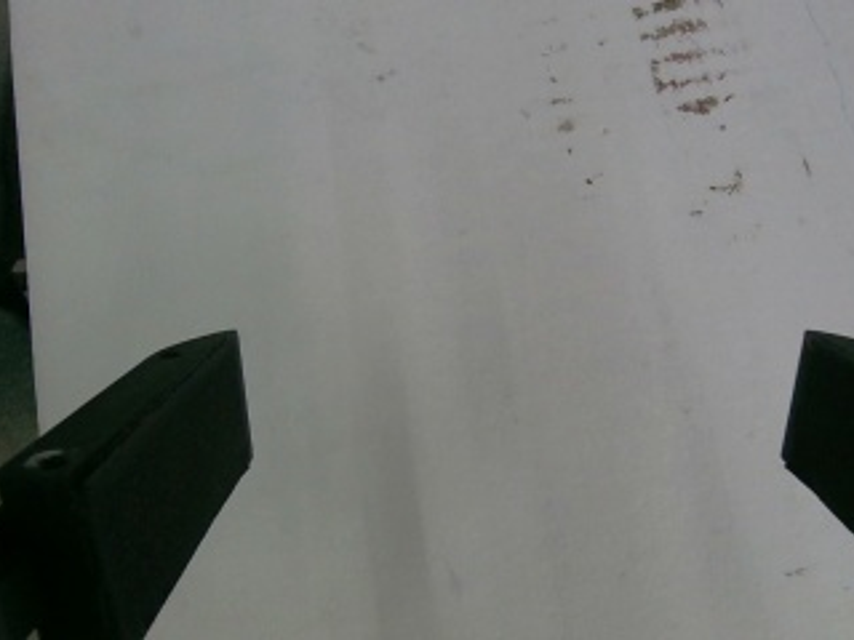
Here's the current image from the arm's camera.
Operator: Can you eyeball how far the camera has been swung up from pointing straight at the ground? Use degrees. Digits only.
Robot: 12
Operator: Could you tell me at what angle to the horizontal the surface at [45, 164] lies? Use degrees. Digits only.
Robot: 0
